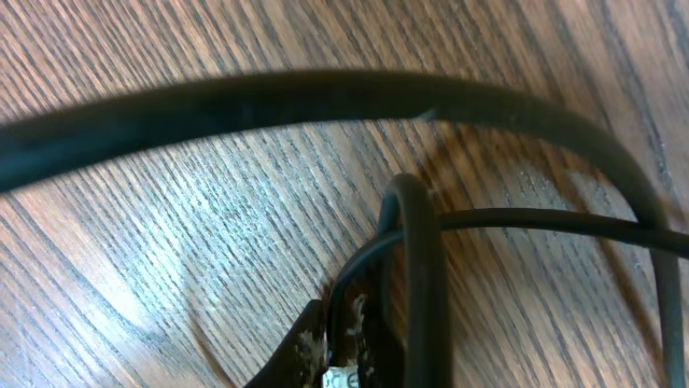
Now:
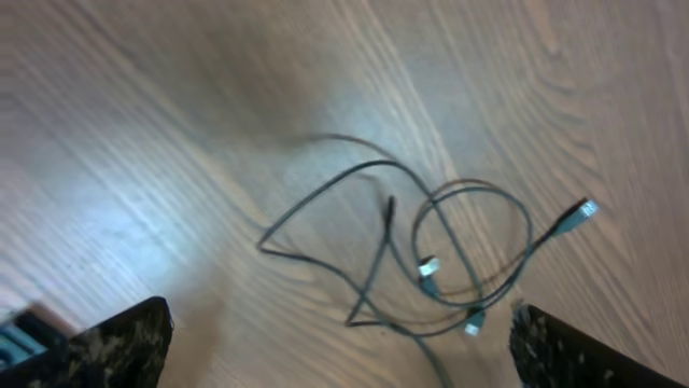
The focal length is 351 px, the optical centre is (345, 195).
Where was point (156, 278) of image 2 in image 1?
out of view
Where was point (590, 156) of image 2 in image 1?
out of view
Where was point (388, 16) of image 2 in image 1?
out of view
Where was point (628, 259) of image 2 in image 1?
out of view
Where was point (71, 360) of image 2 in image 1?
on the gripper
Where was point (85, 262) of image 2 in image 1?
out of view
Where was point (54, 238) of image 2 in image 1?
out of view
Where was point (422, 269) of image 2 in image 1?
out of view
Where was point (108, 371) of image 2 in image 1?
on the gripper
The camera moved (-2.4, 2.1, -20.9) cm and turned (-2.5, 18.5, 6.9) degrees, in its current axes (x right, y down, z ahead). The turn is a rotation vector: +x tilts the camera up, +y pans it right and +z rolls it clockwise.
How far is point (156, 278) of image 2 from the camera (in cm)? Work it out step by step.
Same point in image 1: out of view, so can't triangulate
Estimated depth ≈ 29.9 cm
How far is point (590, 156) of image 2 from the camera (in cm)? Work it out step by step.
Same point in image 1: out of view, so can't triangulate
Estimated depth ≈ 32.8 cm
